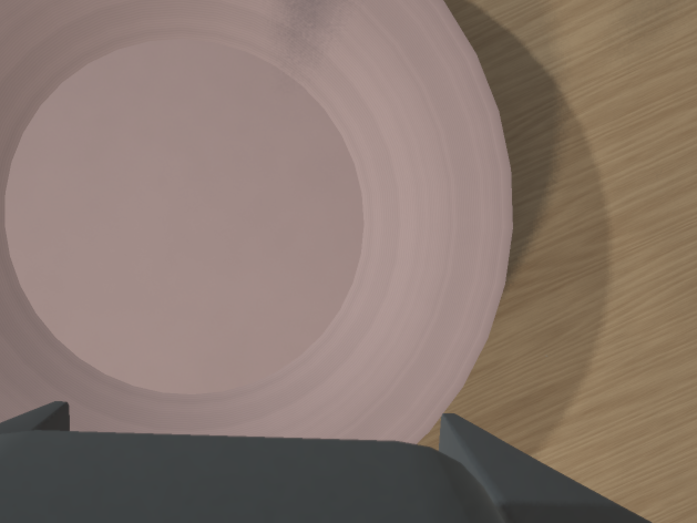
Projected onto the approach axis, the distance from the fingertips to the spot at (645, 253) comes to 7.4 centimetres.
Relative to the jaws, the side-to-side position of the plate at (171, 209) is 3.6 centimetres to the left.
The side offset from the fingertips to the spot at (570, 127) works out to 11.2 centimetres to the right.
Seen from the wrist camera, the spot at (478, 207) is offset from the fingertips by 7.2 centimetres to the right.
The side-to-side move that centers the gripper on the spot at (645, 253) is 14.5 centimetres to the right.
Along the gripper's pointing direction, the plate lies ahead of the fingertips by 6.3 centimetres.
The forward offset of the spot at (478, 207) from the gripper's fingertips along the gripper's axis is 5.2 centimetres.
